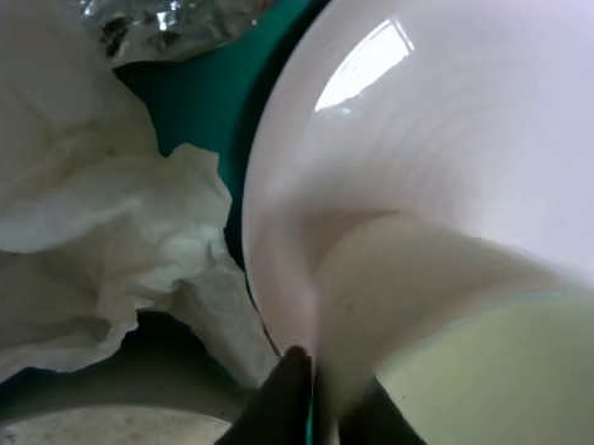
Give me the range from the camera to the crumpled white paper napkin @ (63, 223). 10.1 centimetres
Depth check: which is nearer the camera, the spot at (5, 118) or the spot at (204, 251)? the spot at (5, 118)
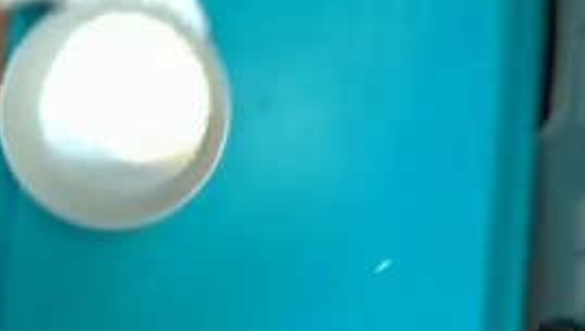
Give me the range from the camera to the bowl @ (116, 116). 39.2 centimetres
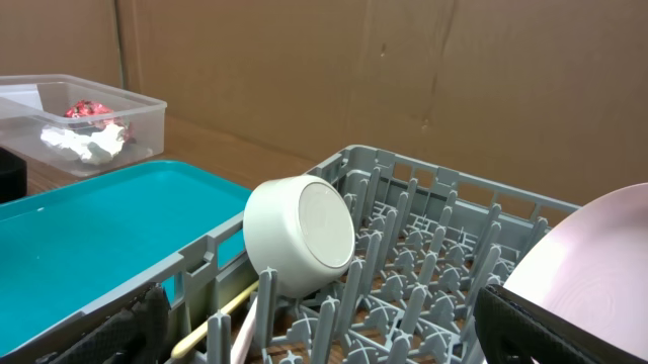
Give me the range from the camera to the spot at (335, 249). 29.8 centimetres
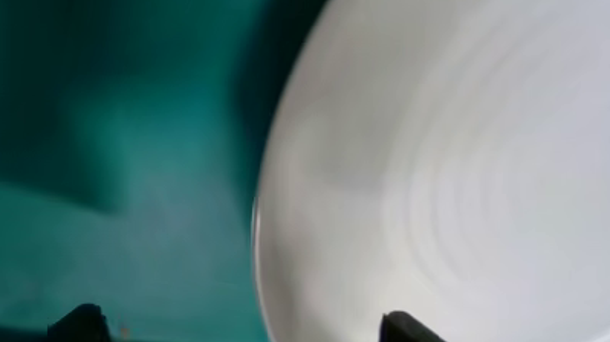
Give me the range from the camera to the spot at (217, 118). 10.6 centimetres
